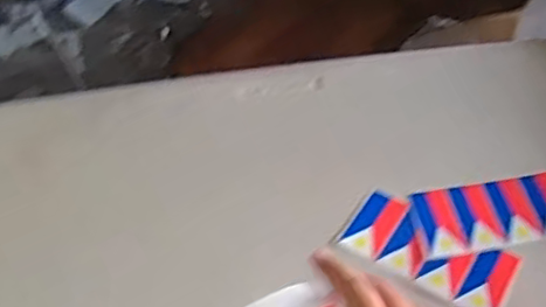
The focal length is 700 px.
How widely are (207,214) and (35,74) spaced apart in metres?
1.051

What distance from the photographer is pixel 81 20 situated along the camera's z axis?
1.576 meters

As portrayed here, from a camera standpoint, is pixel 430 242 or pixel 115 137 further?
pixel 115 137

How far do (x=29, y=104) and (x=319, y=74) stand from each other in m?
0.248

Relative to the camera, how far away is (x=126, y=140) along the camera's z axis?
577mm

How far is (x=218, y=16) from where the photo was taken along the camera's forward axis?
1621 millimetres

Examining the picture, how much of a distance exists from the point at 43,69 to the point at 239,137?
3.339 ft

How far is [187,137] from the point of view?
0.582 meters

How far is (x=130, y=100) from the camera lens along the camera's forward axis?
1.967ft

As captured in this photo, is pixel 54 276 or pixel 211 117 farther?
pixel 211 117

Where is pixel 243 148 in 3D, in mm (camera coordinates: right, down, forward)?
(-23, -4, 575)

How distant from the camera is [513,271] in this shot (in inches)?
19.68

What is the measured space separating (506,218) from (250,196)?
0.201 metres

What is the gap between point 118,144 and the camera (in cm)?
57.6

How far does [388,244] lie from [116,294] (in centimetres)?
20.1

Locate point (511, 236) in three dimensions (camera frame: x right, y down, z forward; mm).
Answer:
(182, 63, 519)

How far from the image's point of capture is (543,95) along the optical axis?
0.600m

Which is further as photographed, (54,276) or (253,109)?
(253,109)

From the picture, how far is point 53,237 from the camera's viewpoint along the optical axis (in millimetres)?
523

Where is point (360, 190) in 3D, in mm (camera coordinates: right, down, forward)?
(71, 30, 556)

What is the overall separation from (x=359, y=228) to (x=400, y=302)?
0.424ft
